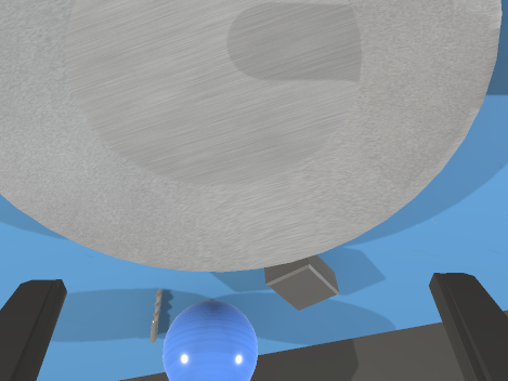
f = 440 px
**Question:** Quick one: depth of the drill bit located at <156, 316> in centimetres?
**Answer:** approximately 30.7cm

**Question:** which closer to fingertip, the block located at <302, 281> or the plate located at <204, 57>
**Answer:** the plate

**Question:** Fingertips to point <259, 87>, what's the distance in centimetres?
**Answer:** approximately 10.9cm

